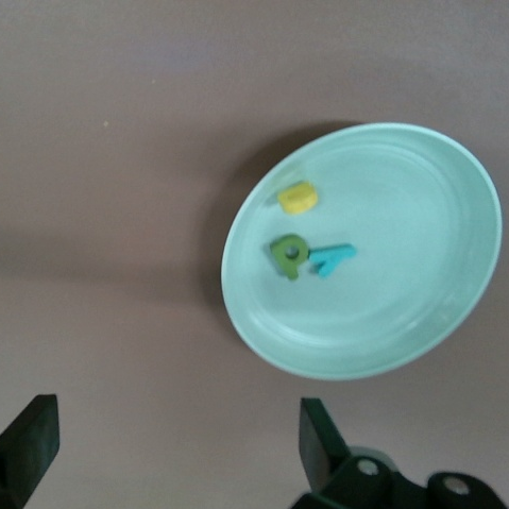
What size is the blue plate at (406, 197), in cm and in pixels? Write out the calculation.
Real span ≈ 19.5 cm
Opposite edges: (231, 316), (492, 186)
Span in the image = √((492 - 231)² + (316 - 186)²) = 292 px
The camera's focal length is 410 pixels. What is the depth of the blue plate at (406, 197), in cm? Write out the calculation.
Depth = focal length × real span / span in the image = 410 × 19.5 / 292 = 27.4 cm
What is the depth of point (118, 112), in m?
0.26
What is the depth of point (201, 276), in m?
0.31
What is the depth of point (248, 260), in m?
0.30
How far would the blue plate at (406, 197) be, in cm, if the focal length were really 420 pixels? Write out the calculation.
Depth = focal length × real span / span in the image = 420 × 19.5 / 292 = 28.0 cm
